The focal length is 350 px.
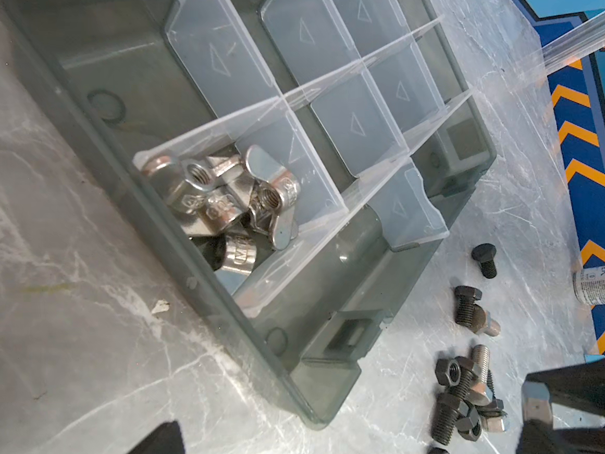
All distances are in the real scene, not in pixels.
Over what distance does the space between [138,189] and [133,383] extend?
0.276ft

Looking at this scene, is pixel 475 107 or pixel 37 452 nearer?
pixel 37 452

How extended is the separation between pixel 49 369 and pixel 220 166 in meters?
0.10

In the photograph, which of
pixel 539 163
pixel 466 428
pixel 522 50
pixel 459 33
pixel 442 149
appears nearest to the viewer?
pixel 466 428

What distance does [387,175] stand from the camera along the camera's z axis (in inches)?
8.19

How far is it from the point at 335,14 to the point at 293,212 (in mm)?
114

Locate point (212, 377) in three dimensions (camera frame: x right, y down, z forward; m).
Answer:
(-0.045, 0.072, 0.185)

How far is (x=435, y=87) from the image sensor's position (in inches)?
10.38

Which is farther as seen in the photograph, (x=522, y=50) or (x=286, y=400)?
(x=522, y=50)

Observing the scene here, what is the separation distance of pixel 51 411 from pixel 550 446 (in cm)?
17.4

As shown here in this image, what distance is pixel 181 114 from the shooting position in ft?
0.67

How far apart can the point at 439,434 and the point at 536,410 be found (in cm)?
12.1

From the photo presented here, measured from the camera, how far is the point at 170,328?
0.591ft

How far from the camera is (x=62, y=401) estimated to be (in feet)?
0.50

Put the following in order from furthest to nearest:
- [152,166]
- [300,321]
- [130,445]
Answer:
1. [300,321]
2. [130,445]
3. [152,166]

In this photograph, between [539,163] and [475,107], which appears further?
[539,163]

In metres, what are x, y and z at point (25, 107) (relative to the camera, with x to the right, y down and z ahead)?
(-0.115, -0.047, 0.169)

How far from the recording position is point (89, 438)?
0.15 meters

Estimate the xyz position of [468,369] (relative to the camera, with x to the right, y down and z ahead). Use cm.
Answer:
(14.5, 11.6, 28.3)

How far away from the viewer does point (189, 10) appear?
0.18m

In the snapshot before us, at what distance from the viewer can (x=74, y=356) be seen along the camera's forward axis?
0.16 m

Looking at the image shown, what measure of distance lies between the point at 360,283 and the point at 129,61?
18.4cm

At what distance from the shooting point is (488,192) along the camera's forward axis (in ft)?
1.34
